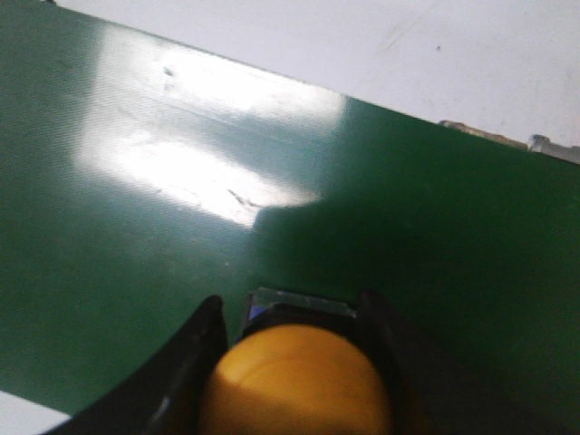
The depth at the spot at pixel (526, 391) is 0.163 m.
The photo places the spot at pixel (363, 256) at a depth of 0.166 m.
The spot at pixel (171, 332) appears at a camera distance of 0.168 m.
The spot at pixel (295, 162) lies at roughly 0.168 m from the camera.
